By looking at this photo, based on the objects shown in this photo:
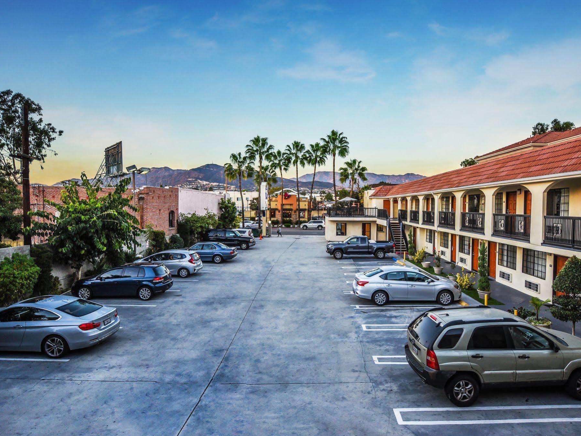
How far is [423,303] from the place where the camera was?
15.5 meters

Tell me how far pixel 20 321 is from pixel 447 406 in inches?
409

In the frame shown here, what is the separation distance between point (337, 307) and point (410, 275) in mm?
3245

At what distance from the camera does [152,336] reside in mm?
11673

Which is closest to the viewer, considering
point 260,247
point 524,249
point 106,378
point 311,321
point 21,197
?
point 106,378

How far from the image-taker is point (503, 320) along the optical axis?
801 centimetres

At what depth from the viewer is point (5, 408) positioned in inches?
289

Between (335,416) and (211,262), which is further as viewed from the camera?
(211,262)

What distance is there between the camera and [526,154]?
17.7m

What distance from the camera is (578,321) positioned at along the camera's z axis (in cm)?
1180

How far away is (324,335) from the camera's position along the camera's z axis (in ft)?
38.2

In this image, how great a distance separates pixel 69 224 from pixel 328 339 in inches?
486

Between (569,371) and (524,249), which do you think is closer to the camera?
(569,371)

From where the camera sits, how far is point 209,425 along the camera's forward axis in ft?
22.2

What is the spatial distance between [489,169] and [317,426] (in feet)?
58.1

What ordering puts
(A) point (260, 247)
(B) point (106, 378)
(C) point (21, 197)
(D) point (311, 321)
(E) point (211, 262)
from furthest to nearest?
(A) point (260, 247) → (E) point (211, 262) → (C) point (21, 197) → (D) point (311, 321) → (B) point (106, 378)

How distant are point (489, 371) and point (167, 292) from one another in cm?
1399

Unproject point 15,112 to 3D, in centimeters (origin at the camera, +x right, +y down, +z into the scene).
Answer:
(-2983, -1142, 4186)

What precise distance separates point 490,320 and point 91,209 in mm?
16036

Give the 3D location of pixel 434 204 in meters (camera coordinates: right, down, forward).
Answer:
(10.29, -0.97, 28.06)

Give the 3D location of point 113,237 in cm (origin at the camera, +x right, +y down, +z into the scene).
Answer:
(-806, 88, 1761)

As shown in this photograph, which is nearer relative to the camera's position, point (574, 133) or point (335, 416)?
point (335, 416)

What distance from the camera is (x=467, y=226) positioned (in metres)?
22.3
